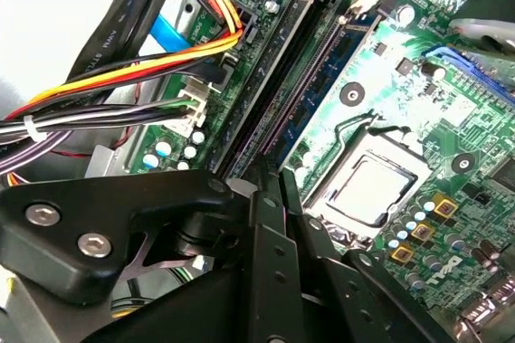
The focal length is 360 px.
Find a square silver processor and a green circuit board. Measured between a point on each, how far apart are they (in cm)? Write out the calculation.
Square silver processor: at (374, 178), depth ≈ 18.9 cm
Green circuit board: at (458, 119), depth ≈ 17.7 cm
Gap in the image plane ≈ 4.8 cm
Depth gap = 18.9 - 17.7 = 1.2 cm
Distance = √(gap in the image plane² + depth gap²) = √(4.8² + 1.2²) = 4.9 cm
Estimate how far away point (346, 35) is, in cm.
15.3
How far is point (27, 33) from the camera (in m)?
0.174
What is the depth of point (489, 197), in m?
0.187
